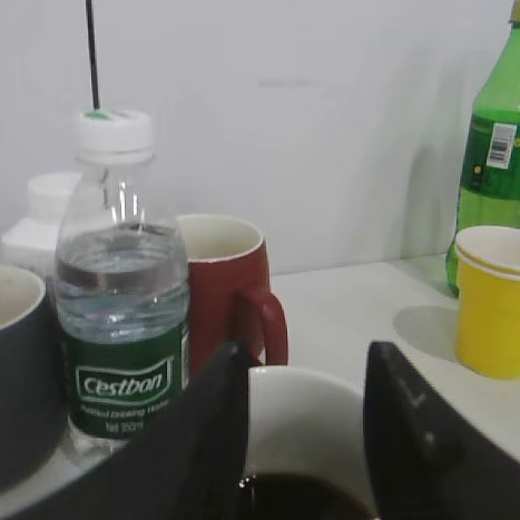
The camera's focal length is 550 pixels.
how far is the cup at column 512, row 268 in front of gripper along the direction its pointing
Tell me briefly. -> Close to 20.1cm.
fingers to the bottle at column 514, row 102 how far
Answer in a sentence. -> It measures 34.8cm.
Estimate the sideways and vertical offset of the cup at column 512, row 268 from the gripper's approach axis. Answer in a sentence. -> The alignment correction needed for the cup at column 512, row 268 in gripper coordinates is 12.6cm to the right and 6.2cm down.
